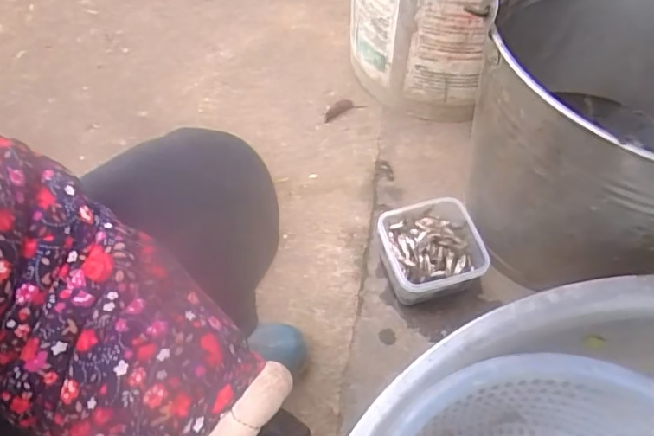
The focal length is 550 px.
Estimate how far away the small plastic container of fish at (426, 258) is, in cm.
64.1
